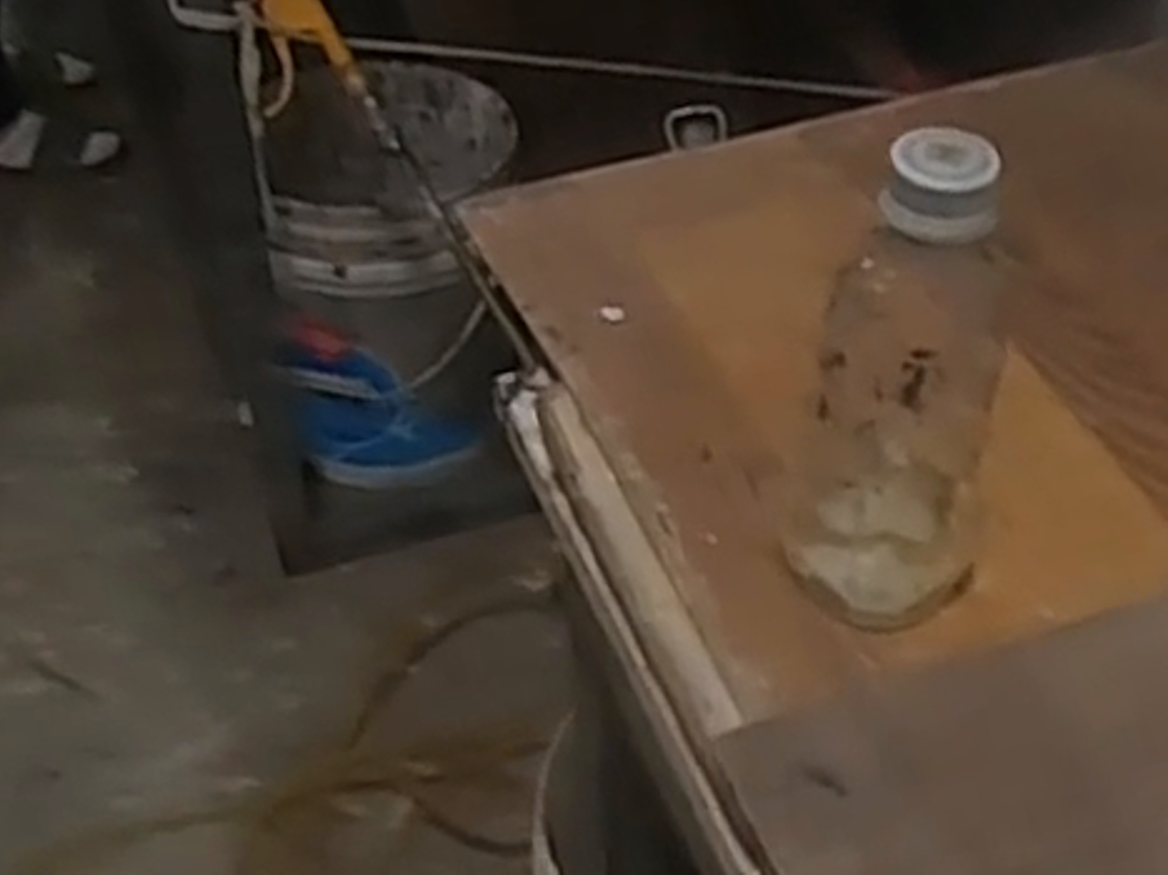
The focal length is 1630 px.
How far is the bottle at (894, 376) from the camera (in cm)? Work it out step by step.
Endpoints: (942, 128), (862, 629)
True size ≈ 15.3 cm
Size in the image = √((942 − 862)² + (629 − 128)²) = 507 px
Distance = focal length × true size / size in the image = 1630 × 15.3 / 507 = 49.2 cm
